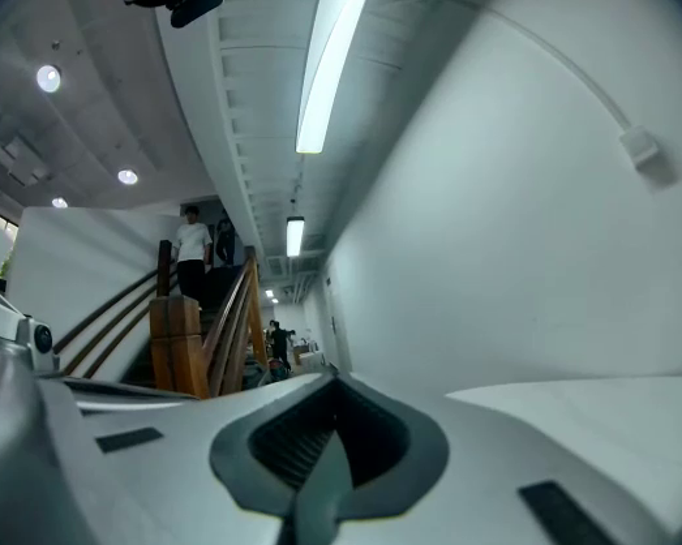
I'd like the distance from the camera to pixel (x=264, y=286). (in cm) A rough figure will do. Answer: The depth is 443 cm.
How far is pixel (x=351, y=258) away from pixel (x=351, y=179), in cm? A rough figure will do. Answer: My estimate is 88 cm.
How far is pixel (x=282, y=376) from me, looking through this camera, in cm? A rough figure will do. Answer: It's about 339 cm away.
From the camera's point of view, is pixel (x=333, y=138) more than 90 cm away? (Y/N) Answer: Y
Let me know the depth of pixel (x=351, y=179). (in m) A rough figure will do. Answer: Its depth is about 1.98 m.
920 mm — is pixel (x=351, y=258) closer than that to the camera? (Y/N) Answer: N
